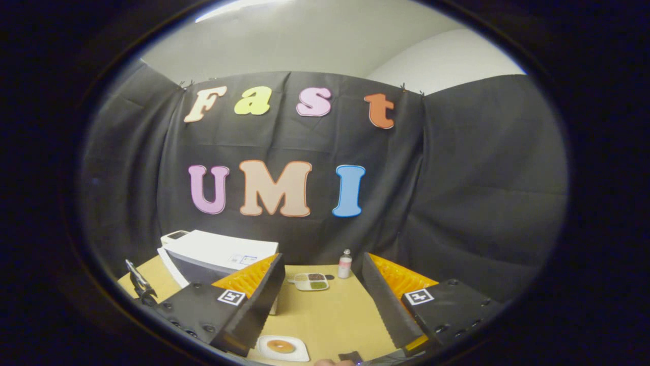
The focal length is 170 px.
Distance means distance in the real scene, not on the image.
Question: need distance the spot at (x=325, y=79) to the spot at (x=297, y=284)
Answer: About 1298 mm

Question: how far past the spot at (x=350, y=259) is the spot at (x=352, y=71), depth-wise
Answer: About 1120 mm

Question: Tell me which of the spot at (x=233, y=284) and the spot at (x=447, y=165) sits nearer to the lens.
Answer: The spot at (x=233, y=284)

